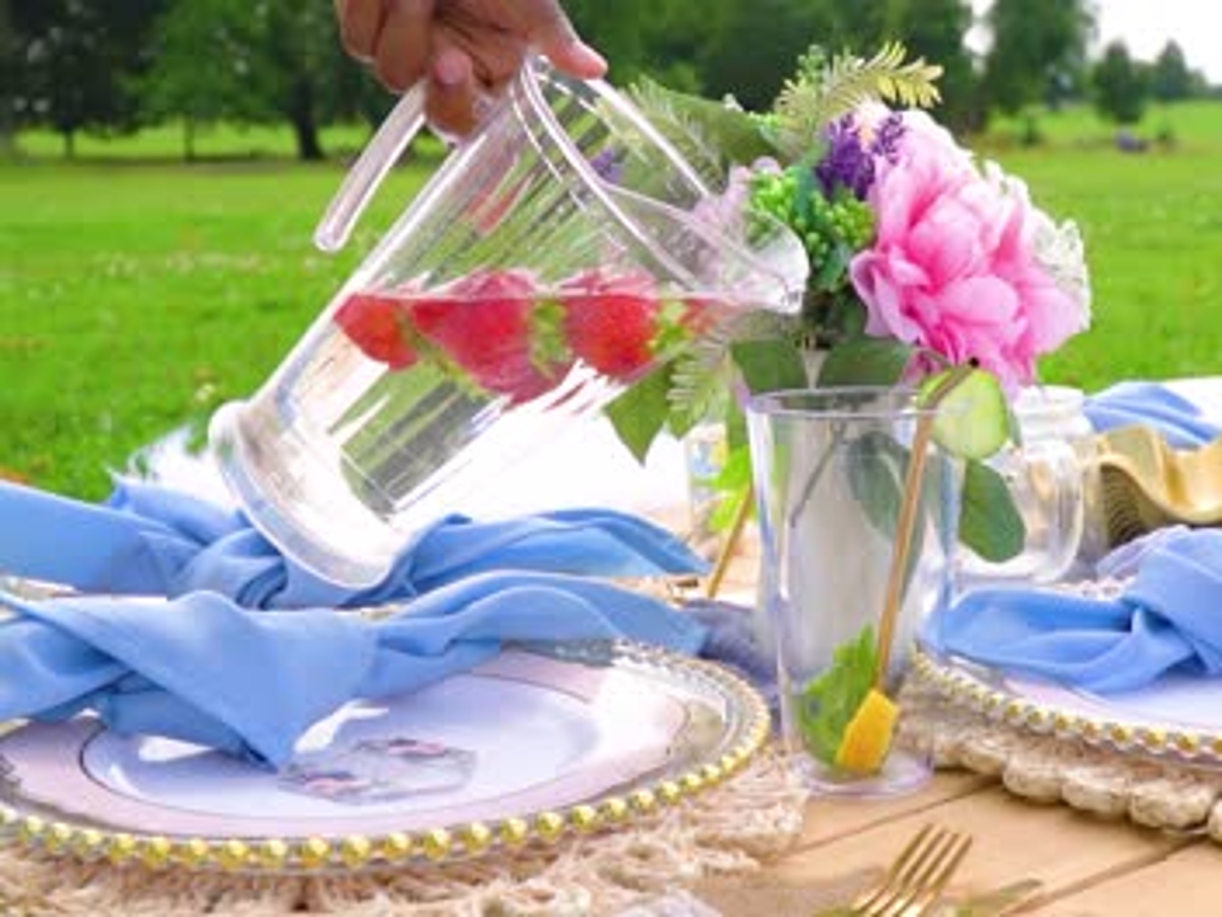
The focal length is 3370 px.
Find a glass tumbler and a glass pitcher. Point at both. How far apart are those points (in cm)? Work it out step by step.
Glass tumbler: at (848, 567), depth: about 140.8 cm
Glass pitcher: at (487, 321), depth: about 129.1 cm
Difference in the image plane: about 17.1 cm
Depth difference = 140.8 - 129.1 = 11.7 cm
Total distance = sqrt(difference in the image plane^2 + depth difference^2) = sqrt(17.1^2 + 11.7^2) = 20.7 cm
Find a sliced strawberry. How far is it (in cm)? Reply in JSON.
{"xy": [487, 331], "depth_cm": 129.3}
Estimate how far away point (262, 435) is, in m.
1.321
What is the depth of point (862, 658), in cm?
139.2
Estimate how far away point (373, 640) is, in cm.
139.2
